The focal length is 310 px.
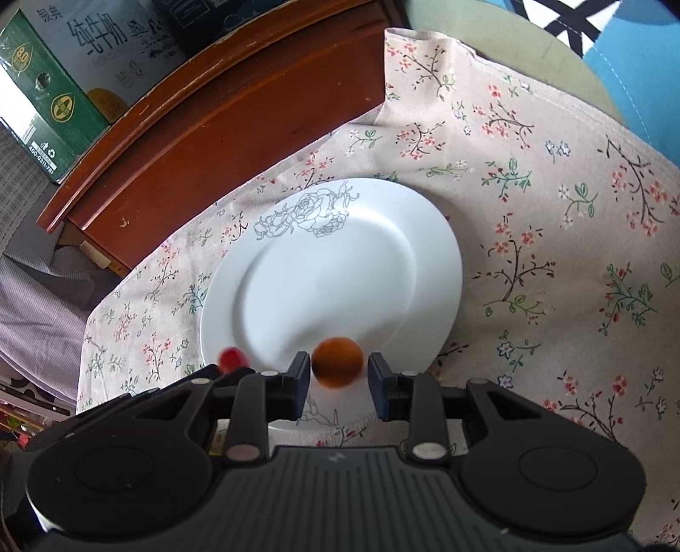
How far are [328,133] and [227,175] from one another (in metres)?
0.12

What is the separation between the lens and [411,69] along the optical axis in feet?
0.74

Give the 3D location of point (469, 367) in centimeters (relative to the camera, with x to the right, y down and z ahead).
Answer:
(7.3, 4.4, 15.7)

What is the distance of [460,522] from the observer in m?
0.04

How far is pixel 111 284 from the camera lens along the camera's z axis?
52.2 centimetres

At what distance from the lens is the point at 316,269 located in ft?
0.78

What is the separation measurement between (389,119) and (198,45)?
1.226 ft

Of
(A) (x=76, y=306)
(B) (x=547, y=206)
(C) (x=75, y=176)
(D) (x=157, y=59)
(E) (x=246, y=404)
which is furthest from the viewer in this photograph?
(A) (x=76, y=306)

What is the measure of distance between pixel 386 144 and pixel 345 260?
13.1 centimetres

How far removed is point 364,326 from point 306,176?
186 mm

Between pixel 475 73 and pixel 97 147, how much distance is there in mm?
340

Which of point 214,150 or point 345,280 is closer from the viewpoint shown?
point 345,280

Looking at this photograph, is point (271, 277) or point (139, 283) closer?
point (271, 277)

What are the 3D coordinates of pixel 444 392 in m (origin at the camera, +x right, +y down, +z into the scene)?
(0.033, 0.032, 0.089)

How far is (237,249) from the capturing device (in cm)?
27.6

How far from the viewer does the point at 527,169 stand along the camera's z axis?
19.0 cm

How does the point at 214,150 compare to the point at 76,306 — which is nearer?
the point at 214,150

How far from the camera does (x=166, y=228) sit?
1.131 feet

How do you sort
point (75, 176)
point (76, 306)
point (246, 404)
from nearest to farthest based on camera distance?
point (246, 404) < point (75, 176) < point (76, 306)

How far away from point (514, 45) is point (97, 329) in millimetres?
553

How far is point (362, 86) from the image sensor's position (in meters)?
0.28

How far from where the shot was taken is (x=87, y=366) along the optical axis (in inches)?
12.92

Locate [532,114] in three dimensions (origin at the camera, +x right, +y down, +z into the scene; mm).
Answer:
(124, -108, 150)
